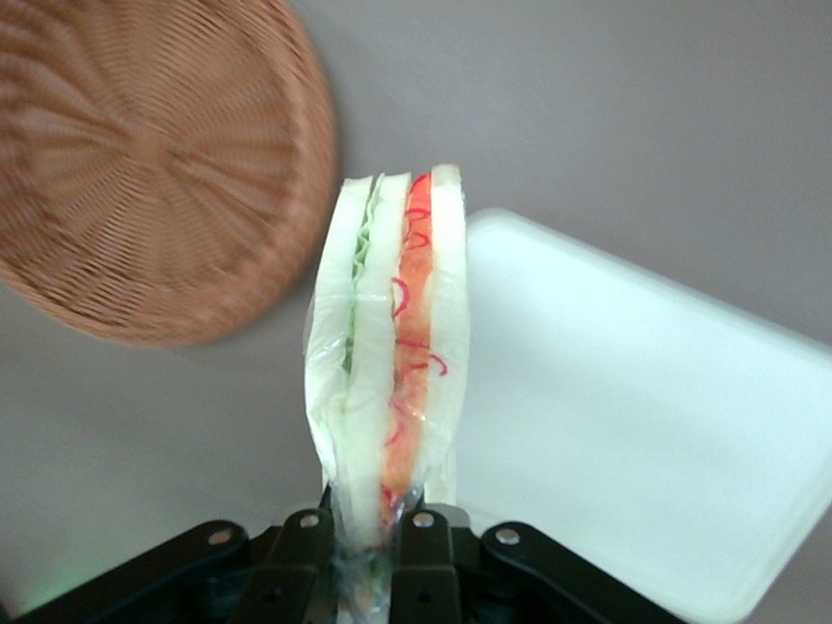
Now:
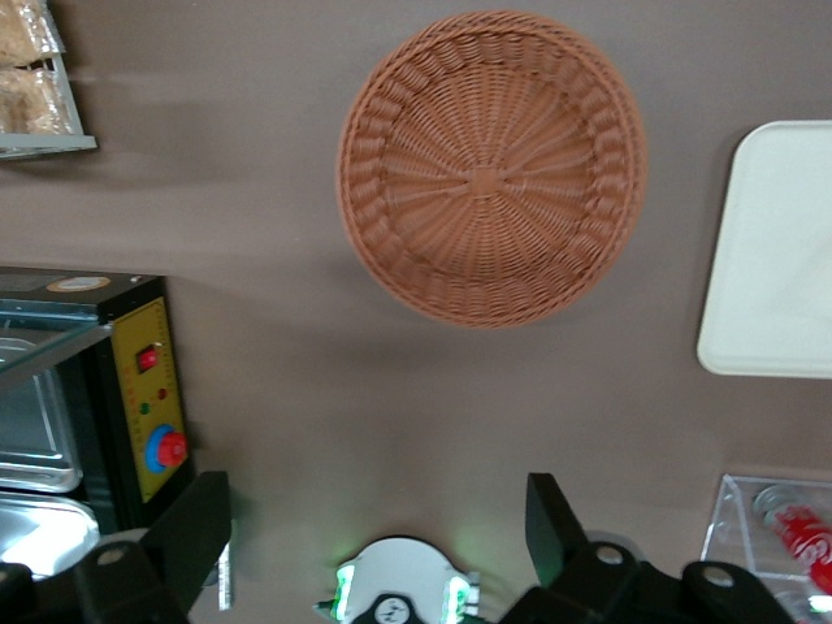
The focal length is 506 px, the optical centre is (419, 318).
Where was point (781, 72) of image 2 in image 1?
[531, 160]
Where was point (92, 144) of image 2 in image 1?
out of view
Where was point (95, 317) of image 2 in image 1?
out of view
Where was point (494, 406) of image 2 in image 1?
[116, 438]
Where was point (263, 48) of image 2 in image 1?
out of view
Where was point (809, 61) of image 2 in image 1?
[560, 161]
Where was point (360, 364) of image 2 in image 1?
out of view
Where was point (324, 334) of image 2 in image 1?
out of view
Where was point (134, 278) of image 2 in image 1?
out of view
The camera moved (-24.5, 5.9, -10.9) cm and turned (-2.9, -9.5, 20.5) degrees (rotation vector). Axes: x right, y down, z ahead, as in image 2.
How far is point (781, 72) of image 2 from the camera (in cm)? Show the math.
Same point in image 1: (531, 160)
Lens distortion: small
Corrected for the turn = (531, 160) rotated by (2.9, 9.5, -20.5) degrees = (552, 78)
Parallax in x = 552 - 781 = -229 px
Pixels from centre = 552 - 419 = 133 px
Depth = (focal length * move right - pixels from centre * move ahead) / parallax = (506 * (-24.5) - 133 * (-10.9)) / (-229) = (-12397 - (-1449.7)) / (-229) = -10947.3 / (-229) = 47.8 cm
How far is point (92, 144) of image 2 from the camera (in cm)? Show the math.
Same point in image 1: out of view, so can't triangulate
Depth ≈ 56.3 cm
